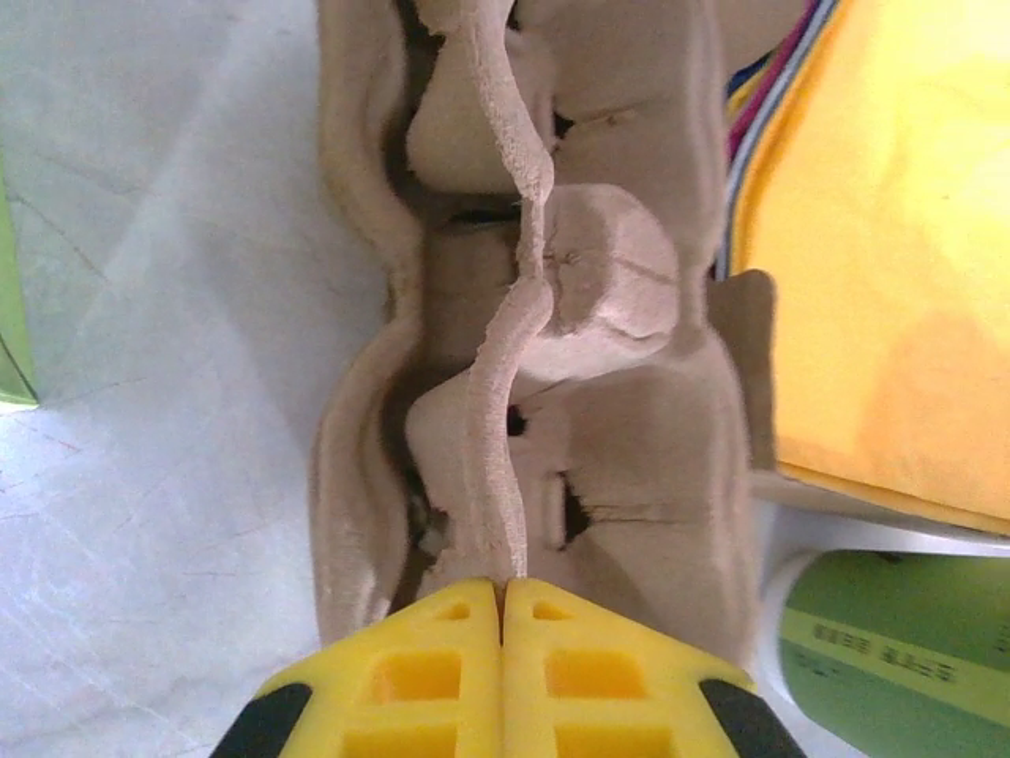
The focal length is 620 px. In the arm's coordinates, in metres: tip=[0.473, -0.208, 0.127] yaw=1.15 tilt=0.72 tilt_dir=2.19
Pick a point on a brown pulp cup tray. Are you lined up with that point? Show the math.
Brown pulp cup tray: pixel (521, 316)
Spot straight below the gripper: (410, 570)
Error right in the picture ≈ 0.006 m
Error up in the picture ≈ 0.046 m
Picture right, in the arm's axes = (cos(yaw), sin(yaw)) = (cos(1.15), sin(1.15)) = (0.408, 0.913)
Picture up, in the arm's axes = (-sin(yaw), cos(yaw)) = (-0.913, 0.408)
Move = error right × picture right + error up × picture up = 0.006 × (0.408, 0.913) + 0.046 × (-0.913, 0.408) = (-0.040, 0.024) m
New position = tip + move = (0.473, -0.208) + (-0.040, 0.024) = (0.433, -0.184) m
Distance to move = √((-0.040)² + 0.024²) = 0.047 m
Lined up (within 0.02 m)? 0.047 ≥ 0.02, so no
